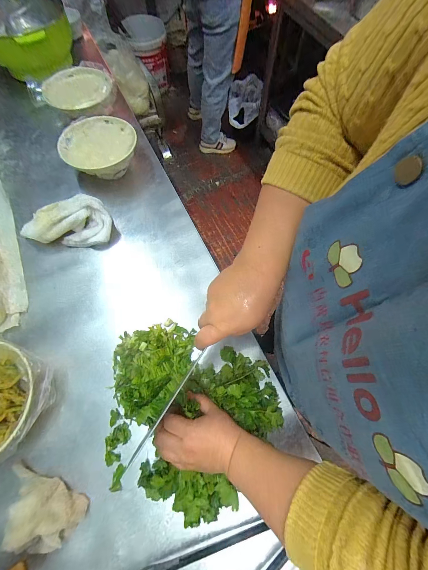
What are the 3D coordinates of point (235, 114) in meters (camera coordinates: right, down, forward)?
(0.137, -1.101, 1.593)

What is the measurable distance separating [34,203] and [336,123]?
1.999 ft

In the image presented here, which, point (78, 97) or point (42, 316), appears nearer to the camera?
point (42, 316)

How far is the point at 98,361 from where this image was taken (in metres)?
0.435

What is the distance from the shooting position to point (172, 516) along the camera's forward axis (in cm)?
35.8

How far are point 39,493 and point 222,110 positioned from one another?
6.138 feet

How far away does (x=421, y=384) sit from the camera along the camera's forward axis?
0.411 feet

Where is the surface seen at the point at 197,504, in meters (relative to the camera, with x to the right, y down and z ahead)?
(-0.023, 0.307, 0.344)

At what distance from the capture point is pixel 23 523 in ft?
1.026

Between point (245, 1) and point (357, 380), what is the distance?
1657mm

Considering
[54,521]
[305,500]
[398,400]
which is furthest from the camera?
[54,521]

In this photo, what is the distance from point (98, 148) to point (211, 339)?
523 mm

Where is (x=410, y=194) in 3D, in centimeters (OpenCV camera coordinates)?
(11.6, -5.3, 14.5)

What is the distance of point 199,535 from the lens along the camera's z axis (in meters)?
0.351

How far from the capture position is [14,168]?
60.1cm

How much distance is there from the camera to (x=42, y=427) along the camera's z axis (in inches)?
15.34

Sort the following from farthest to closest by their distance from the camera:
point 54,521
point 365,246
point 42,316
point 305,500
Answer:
point 42,316 > point 54,521 > point 305,500 > point 365,246

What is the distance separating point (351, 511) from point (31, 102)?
101.6 centimetres

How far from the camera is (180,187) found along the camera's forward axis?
5.102ft

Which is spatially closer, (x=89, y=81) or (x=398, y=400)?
(x=398, y=400)

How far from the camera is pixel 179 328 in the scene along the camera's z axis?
1.492 feet

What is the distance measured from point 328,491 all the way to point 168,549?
0.266 metres

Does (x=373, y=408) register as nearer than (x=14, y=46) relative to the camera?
Yes
